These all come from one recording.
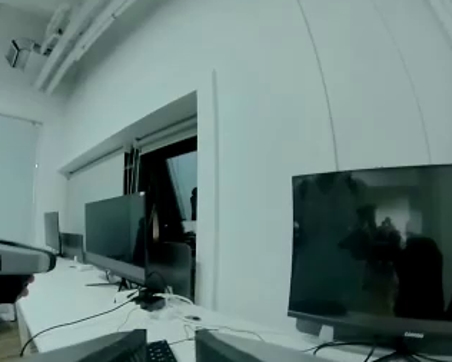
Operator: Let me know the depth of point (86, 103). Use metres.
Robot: 1.89 metres.
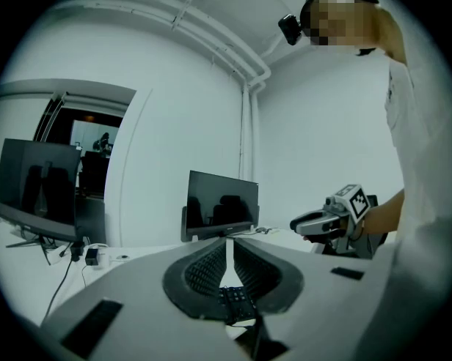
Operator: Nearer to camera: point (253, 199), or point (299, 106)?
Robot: Point (253, 199).
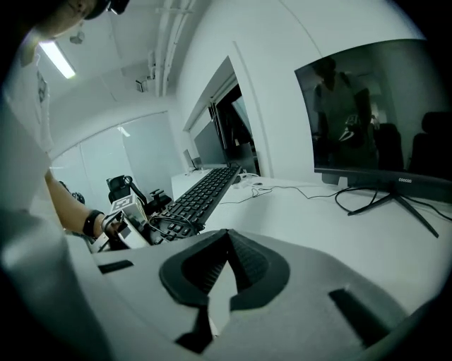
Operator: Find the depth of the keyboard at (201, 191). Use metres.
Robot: 0.30 metres.
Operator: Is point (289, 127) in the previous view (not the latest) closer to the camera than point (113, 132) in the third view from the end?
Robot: Yes.
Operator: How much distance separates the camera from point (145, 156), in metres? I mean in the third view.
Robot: 2.08 metres.
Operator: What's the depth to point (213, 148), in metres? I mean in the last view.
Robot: 0.80 metres.
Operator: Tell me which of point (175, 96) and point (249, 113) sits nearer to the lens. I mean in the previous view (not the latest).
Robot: Point (175, 96).
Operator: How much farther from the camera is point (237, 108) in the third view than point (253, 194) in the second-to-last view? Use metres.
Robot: 0.19 metres.
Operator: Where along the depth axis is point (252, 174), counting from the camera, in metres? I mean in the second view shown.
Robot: 1.25 metres.
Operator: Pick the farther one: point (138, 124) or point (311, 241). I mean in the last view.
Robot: Point (138, 124).
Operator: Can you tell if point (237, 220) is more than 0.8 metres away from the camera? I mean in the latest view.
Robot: No.
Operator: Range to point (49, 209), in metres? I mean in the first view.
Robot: 1.96 metres.
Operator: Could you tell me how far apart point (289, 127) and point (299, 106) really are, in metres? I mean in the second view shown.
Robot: 0.33 metres.
